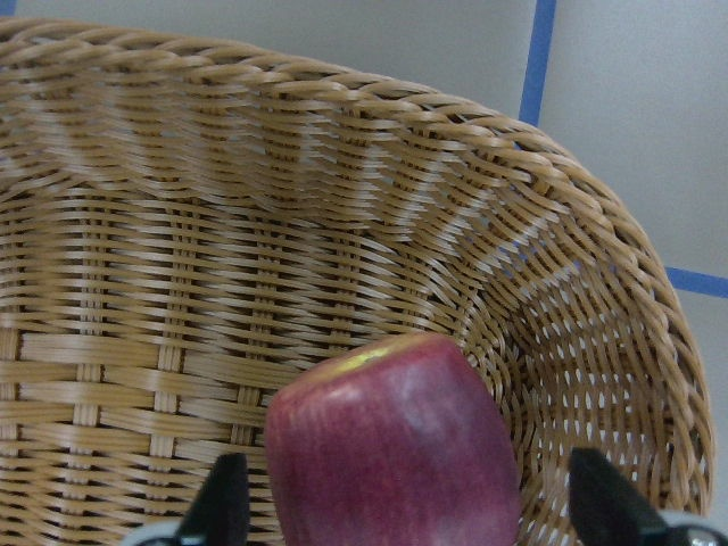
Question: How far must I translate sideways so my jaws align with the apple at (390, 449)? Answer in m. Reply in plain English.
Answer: Approximately 0.004 m to the left.

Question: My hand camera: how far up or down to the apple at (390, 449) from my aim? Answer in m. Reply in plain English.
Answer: A correction of 0.003 m up.

